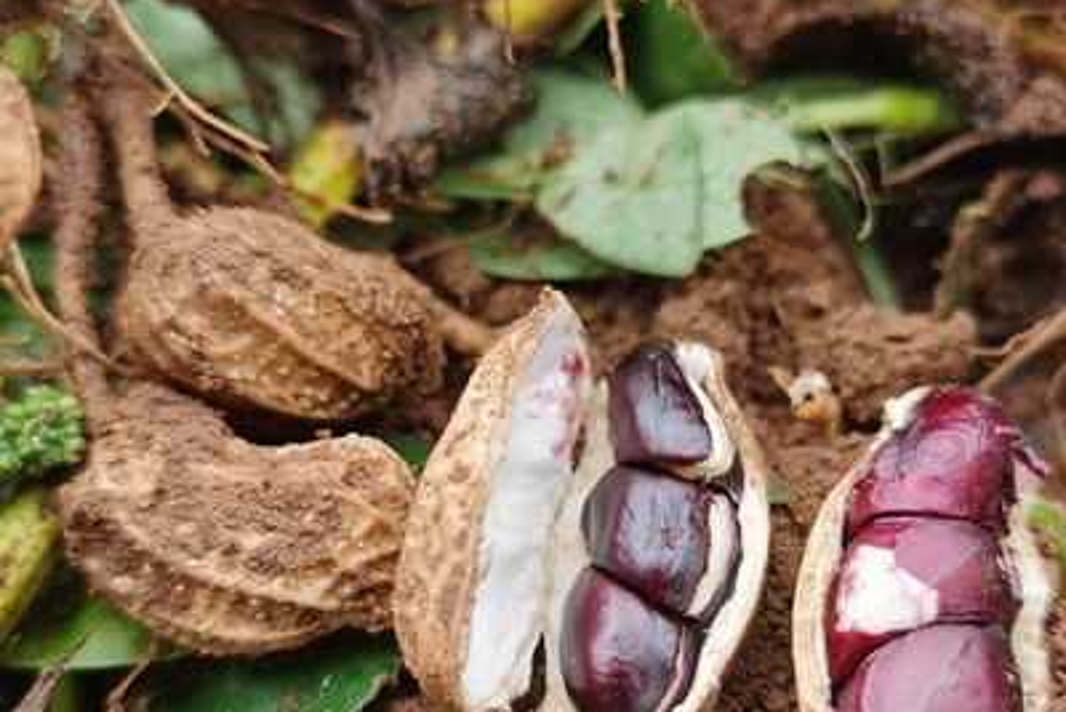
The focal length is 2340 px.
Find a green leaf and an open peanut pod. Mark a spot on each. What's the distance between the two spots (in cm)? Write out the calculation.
Green leaf: pixel (624, 177), depth ≈ 24.4 cm
Open peanut pod: pixel (587, 542), depth ≈ 21.8 cm
Difference across the image ≈ 3.7 cm
Depth difference = 24.4 − 21.8 = 2.6 cm
Straight-line distance = √(difference across the image² + depth difference²) = √(3.7² + 2.6²) = 4.5 cm
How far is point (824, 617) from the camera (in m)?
0.21
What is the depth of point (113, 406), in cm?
21.9
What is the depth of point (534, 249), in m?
0.25
